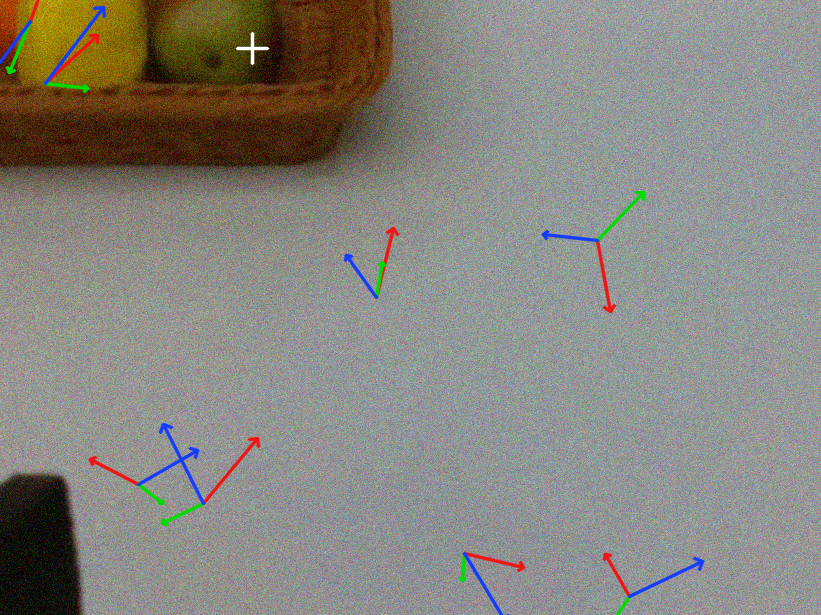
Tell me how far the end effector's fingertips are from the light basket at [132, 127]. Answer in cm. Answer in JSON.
{"result_cm": 44.6}
